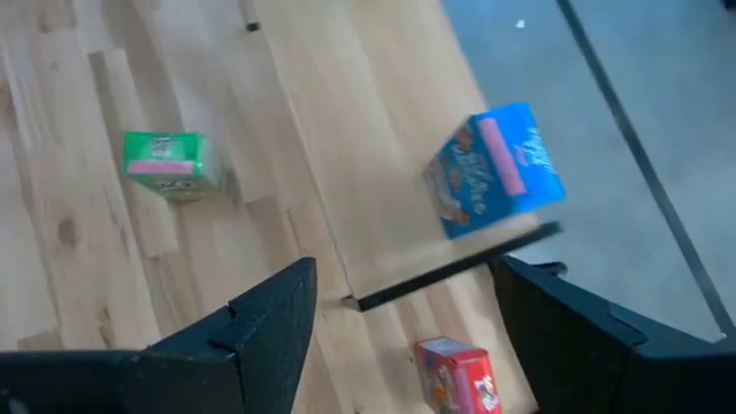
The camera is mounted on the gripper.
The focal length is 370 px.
[request] Looking at the picture, what's the actual width of the blue printed cardboard cereal box seen at (491, 177)? Report lengths in mm. Leave out the unit.
[reply] 68
[request] Which would the camera see as farther away: the blue printed cardboard cereal box seen at (491, 177) or the green box seen at (173, 162)?
[reply] green box
[request] distance from camera to the red cereal box seen at (453, 363)? Report lengths in mm. Leave out the unit.
[reply] 357
